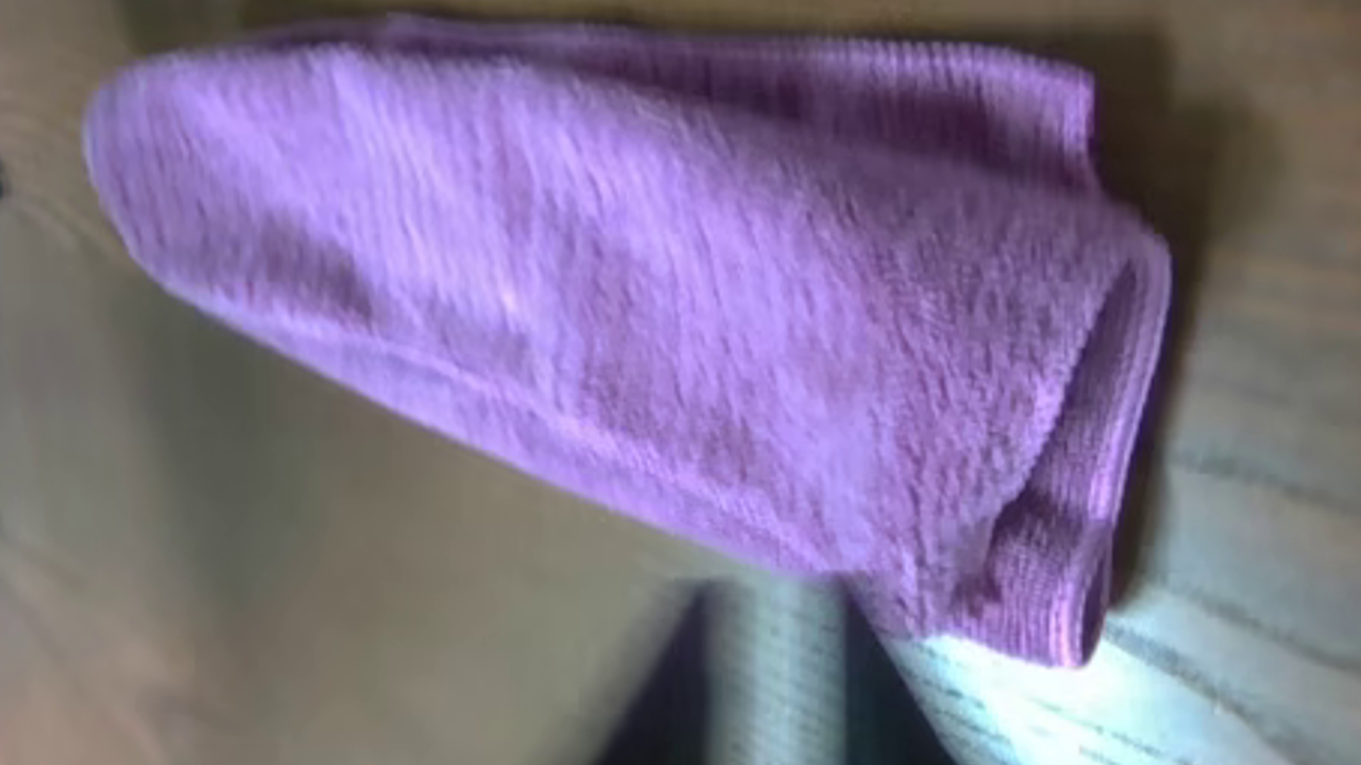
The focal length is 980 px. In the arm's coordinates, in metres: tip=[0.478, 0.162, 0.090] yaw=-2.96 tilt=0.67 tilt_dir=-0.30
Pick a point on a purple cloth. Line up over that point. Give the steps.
Purple cloth: pixel (741, 274)
Going straight down, the gripper lands at: (1008, 472)
Error right in the image: about -0.054 m
Error up in the image: about 0.025 m
Image right, in the arm's axes = (cos(yaw), sin(yaw)) = (cos(-2.96), sin(-2.96)) = (-0.984, -0.181)
Image up, in the arm's axes = (-sin(yaw), cos(yaw)) = (0.181, -0.984)
Move = error right * image right + error up * image up = -0.054 * (-0.984, -0.181) + 0.025 * (0.181, -0.984) = (0.058, -0.015) m
Goal = tip + move = (0.478, 0.162) + (0.058, -0.015) = (0.536, 0.147) m
Distance to move = sqrt(0.058^2 + (-0.015)^2) = 0.060 m
Lined up to begin with (within 0.02 m)? 0.060 >= 0.02, so no
